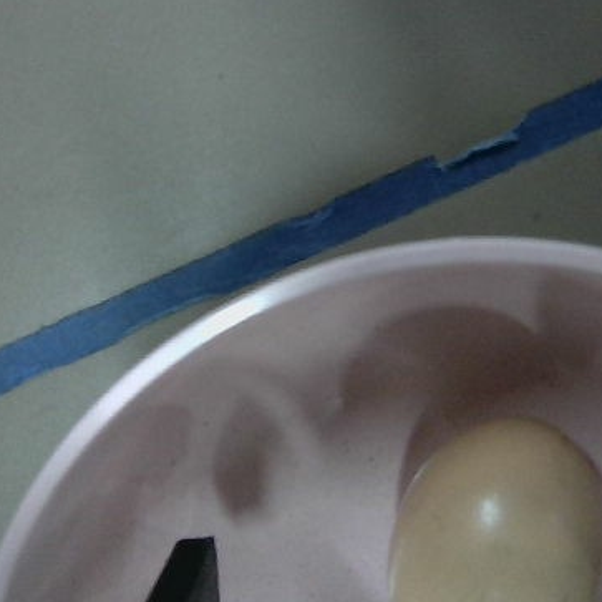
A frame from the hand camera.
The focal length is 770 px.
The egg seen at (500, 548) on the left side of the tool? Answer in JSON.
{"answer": false}
